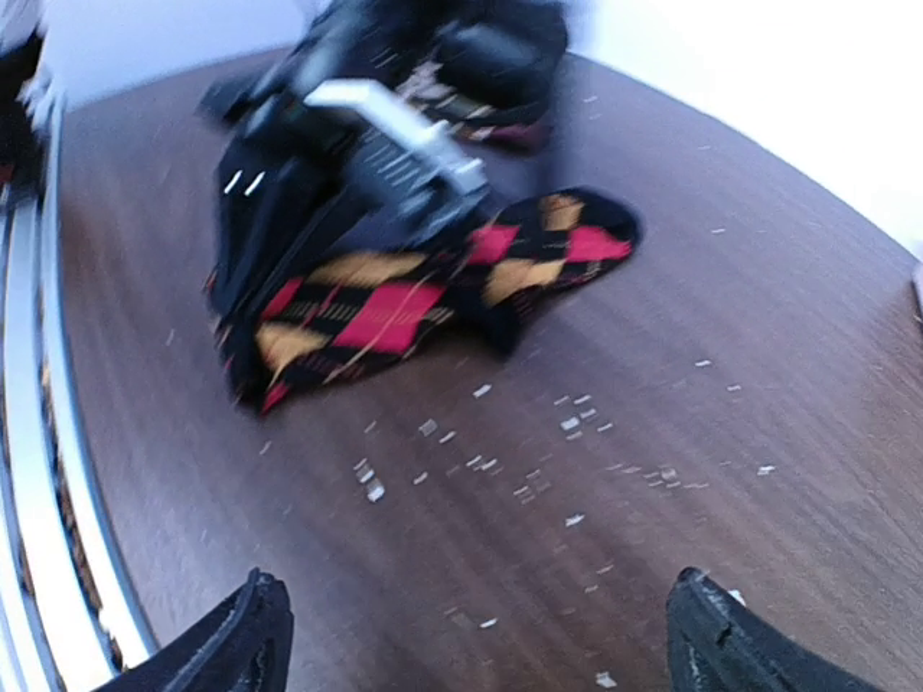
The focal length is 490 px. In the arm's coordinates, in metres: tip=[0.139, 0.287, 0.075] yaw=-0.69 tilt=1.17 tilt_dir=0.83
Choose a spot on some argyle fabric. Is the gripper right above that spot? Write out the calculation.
Argyle fabric: pixel (354, 317)
Spot straight below the gripper: (456, 645)
Offset right in the picture ≈ -0.049 m
Offset up in the picture ≈ 0.136 m
Picture right, in the arm's axes = (cos(yaw), sin(yaw)) = (cos(-0.69), sin(-0.69)) = (0.771, -0.637)
Picture up, in the arm's axes = (-sin(yaw), cos(yaw)) = (0.637, 0.771)
Move = offset right · picture right + offset up · picture up = -0.049 · (0.771, -0.637) + 0.136 · (0.637, 0.771) = (0.049, 0.136) m
New position = tip + move = (0.139, 0.287) + (0.049, 0.136) = (0.188, 0.423) m
Length of the move = √(0.049² + 0.136²) = 0.145 m
Lined up (within 0.02 m)? 0.145 ≥ 0.02, so no
